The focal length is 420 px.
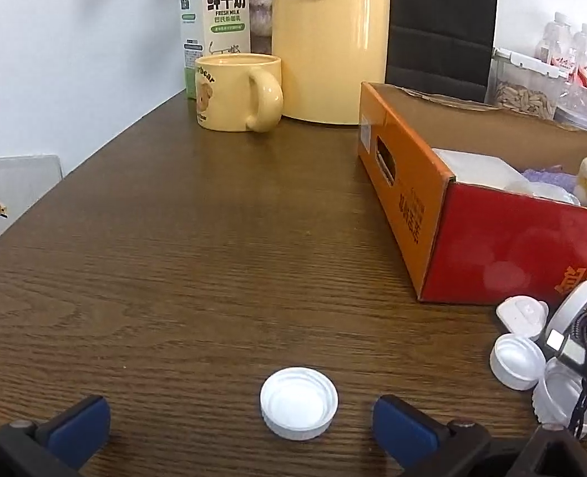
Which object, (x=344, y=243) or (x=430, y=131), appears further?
(x=430, y=131)

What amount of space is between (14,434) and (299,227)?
21.9 cm

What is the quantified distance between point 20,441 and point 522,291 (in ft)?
0.778

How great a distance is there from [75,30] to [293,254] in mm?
727

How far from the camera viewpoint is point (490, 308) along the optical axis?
21.5cm

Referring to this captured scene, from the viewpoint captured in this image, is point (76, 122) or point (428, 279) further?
point (76, 122)

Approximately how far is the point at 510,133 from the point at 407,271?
254 mm

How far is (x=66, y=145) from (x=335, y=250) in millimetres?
781

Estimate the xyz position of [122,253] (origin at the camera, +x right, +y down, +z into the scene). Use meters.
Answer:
(-0.104, 0.007, 0.240)

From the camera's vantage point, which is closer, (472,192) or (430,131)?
(472,192)

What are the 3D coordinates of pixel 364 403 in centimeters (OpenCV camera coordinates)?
(3.1, 6.7, 16.0)

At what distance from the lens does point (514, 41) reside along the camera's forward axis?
0.596 metres

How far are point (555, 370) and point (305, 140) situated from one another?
32.7cm

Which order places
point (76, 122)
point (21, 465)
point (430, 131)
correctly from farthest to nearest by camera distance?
point (76, 122)
point (430, 131)
point (21, 465)

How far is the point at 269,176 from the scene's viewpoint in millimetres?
340

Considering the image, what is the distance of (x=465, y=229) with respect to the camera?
186 millimetres

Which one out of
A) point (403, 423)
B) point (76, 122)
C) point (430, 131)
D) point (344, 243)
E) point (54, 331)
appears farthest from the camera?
point (76, 122)

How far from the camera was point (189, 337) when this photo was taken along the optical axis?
7.31 inches

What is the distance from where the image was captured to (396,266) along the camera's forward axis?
0.793 feet

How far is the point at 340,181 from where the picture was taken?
33.8 cm

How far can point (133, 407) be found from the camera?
14.9cm

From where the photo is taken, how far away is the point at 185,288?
0.215m

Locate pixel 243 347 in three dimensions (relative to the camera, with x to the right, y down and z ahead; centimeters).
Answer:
(-2.2, 4.9, 18.3)
